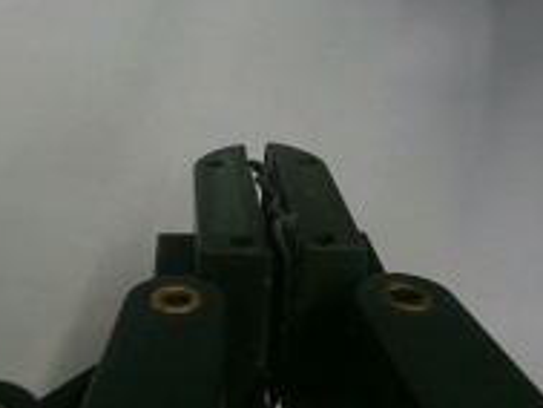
> I'd like the distance from the camera to the spot at pixel column 512, row 188.
A) 260 millimetres B) 168 millimetres
B)
> When you look at this picture and think about how far things are from the camera, which would you say is nearer, the spot at pixel column 527, row 262 or the spot at pixel column 383, row 314?
A) the spot at pixel column 527, row 262 B) the spot at pixel column 383, row 314
B)
> So how far is the spot at pixel column 4, row 64 from the spot at pixel column 202, row 102?
A) 29 millimetres B) 54 millimetres
B)
> The spot at pixel column 512, row 188 to the spot at pixel column 242, row 30, how far?
A) 83 millimetres B) 38 millimetres
A)
> How far does the spot at pixel column 317, row 53 lie from the point of view of this shot?
A) 176 millimetres B) 48 millimetres C) 92 millimetres
A)
> At what distance from the camera does the spot at pixel column 4, row 64 appear?
A) 158 millimetres B) 89 millimetres C) 51 millimetres
A)
> please estimate depth for the spot at pixel column 242, row 30
A) 176 millimetres B) 271 millimetres
A)
> Please tell me the depth of the spot at pixel column 202, row 102 as seen from the camera.
A) 116 millimetres B) 321 millimetres C) 229 millimetres D) 163 millimetres
D)
